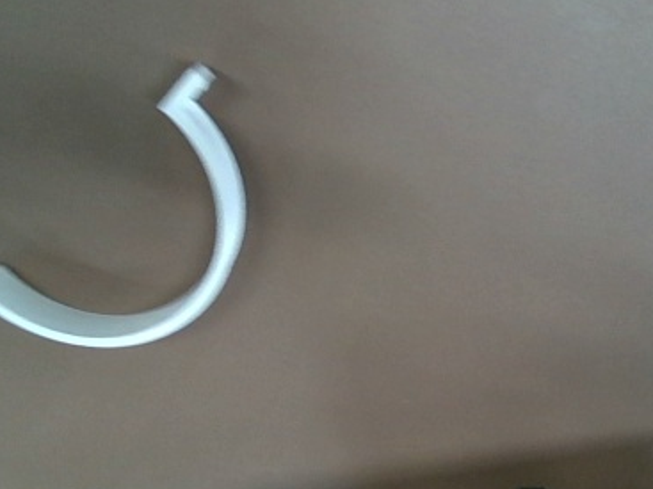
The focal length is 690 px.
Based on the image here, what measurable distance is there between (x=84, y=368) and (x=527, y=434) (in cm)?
27.8

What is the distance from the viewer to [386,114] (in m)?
0.36

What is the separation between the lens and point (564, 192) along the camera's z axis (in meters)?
0.37

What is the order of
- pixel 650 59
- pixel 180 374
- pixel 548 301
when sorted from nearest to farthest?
pixel 650 59, pixel 548 301, pixel 180 374

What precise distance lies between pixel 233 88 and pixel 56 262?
14.6 cm

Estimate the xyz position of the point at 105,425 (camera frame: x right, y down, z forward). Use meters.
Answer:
(-0.139, 0.115, 0.442)

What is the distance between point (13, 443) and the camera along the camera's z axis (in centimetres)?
45.1

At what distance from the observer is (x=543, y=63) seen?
1.127 feet

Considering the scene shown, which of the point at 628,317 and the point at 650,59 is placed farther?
the point at 628,317

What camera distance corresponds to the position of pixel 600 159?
360 millimetres

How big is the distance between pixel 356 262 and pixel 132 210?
0.13 metres

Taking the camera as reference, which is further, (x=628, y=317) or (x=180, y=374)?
(x=180, y=374)

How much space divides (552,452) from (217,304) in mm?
231

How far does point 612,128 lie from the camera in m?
0.35

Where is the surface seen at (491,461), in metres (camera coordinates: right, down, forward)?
(0.107, 0.140, 0.438)

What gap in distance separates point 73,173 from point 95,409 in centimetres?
15.4

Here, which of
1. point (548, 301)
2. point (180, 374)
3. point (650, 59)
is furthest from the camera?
point (180, 374)

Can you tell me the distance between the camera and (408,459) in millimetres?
441

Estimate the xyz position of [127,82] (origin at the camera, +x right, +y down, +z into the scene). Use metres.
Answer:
(-0.102, -0.083, 0.358)

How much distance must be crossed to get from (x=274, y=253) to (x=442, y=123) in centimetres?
11.7

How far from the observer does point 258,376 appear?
0.42 meters

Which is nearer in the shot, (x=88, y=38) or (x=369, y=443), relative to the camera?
(x=88, y=38)

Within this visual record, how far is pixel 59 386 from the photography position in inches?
17.01
